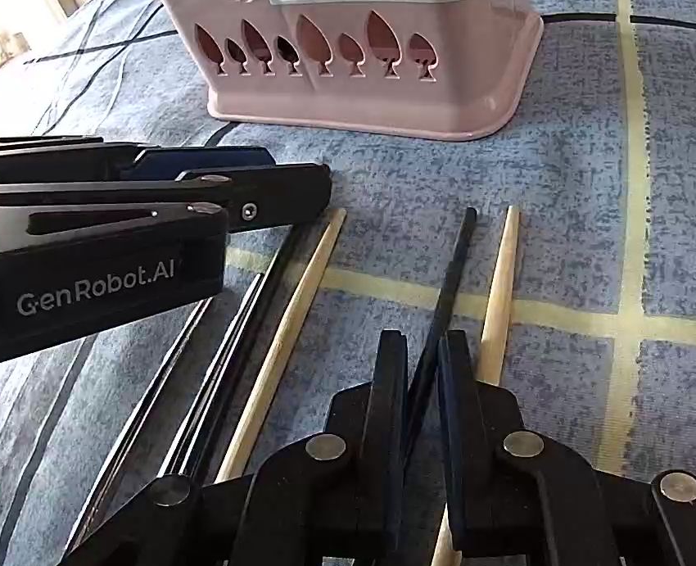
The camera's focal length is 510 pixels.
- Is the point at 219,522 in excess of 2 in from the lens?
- yep
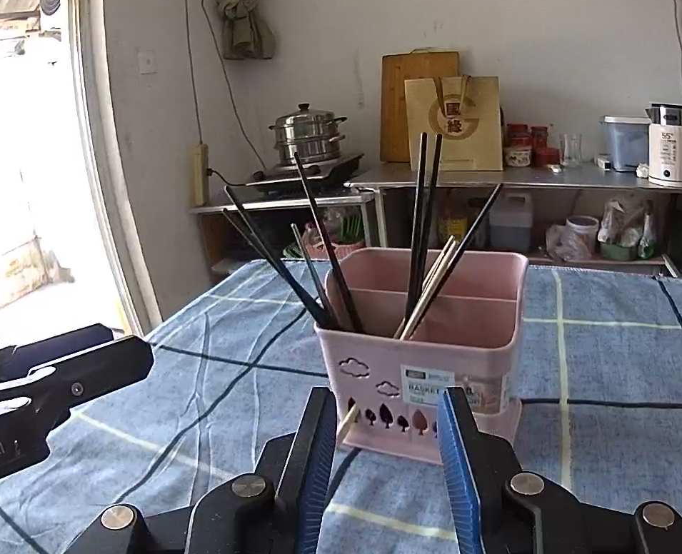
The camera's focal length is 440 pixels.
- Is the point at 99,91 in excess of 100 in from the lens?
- nope
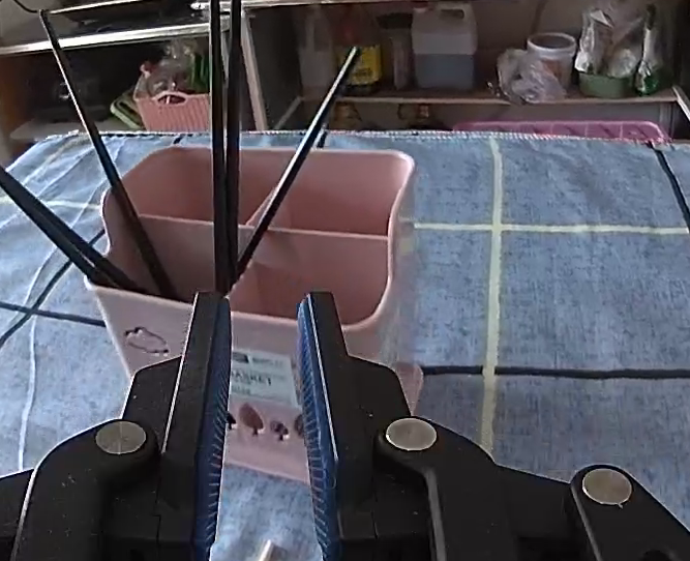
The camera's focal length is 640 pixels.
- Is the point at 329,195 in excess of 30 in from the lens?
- nope
